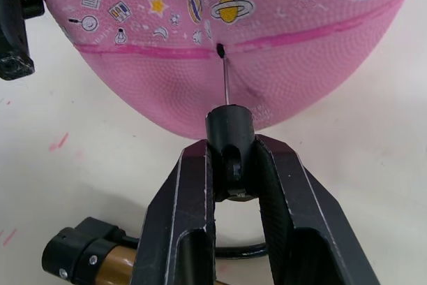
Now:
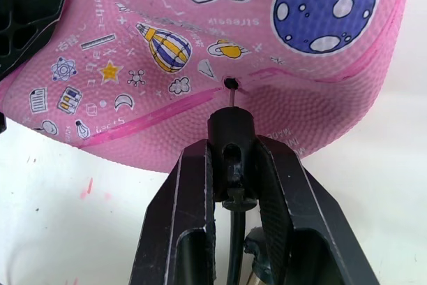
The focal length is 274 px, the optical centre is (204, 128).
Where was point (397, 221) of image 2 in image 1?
hidden
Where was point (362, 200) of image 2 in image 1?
hidden
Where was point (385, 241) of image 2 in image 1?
hidden
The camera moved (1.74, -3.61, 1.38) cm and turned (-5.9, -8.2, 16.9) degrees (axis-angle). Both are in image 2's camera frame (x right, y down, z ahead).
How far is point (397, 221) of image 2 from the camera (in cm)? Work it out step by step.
Match in image 1: hidden, so can't triangulate
Estimated depth ≈ 14.2 cm
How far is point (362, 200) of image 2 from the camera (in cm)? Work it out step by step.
Match in image 1: hidden, so can't triangulate
Estimated depth ≈ 15.0 cm
